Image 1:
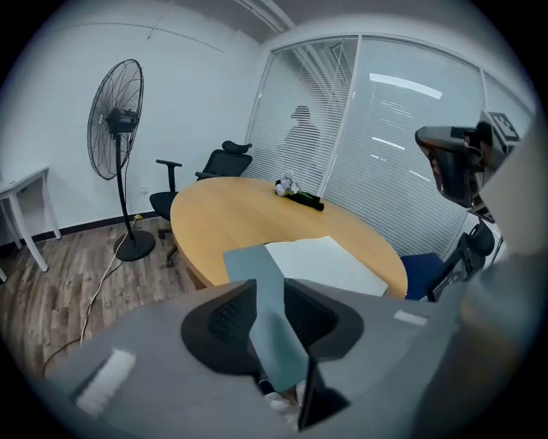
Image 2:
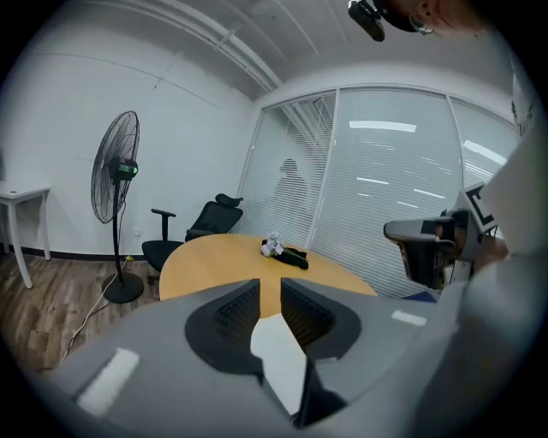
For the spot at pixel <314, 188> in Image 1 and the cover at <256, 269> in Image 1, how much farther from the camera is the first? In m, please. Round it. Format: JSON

{"result_m": 0.85}

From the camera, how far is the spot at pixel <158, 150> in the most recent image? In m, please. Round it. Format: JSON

{"result_m": 1.02}

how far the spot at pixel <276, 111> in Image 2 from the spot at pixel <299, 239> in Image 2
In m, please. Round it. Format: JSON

{"result_m": 1.66}

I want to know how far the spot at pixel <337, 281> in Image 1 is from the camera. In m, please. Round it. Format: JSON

{"result_m": 0.21}

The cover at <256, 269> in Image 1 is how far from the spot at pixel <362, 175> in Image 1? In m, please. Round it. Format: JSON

{"result_m": 0.99}

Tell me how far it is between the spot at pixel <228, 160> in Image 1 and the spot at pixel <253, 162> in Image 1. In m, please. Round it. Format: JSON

{"result_m": 0.33}

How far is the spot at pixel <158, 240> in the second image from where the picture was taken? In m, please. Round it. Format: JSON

{"result_m": 0.95}

